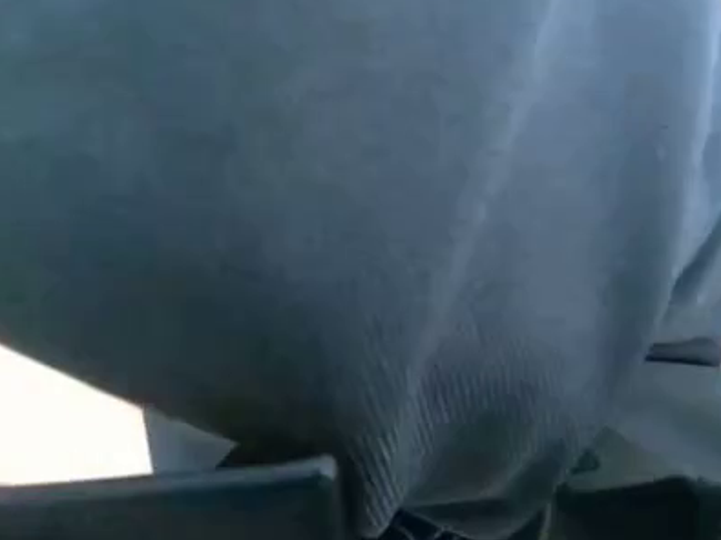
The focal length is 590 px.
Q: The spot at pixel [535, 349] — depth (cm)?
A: 8.0 centimeters
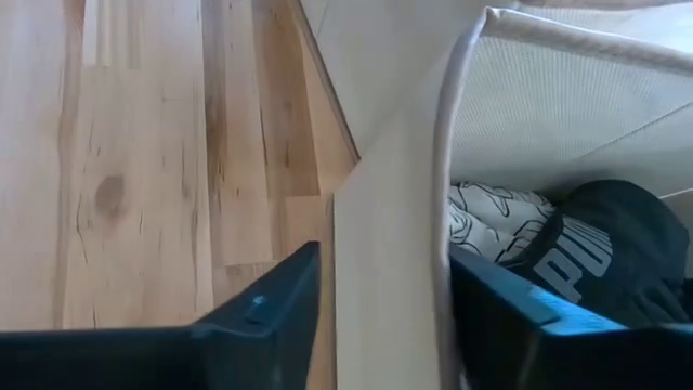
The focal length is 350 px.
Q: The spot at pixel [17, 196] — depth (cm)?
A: 23.1 centimeters
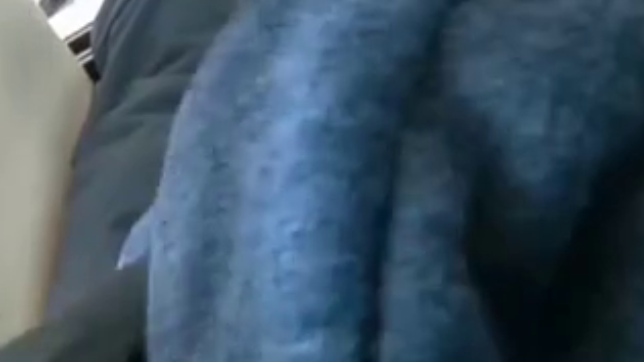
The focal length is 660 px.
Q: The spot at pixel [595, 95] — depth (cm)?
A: 6.1 centimeters
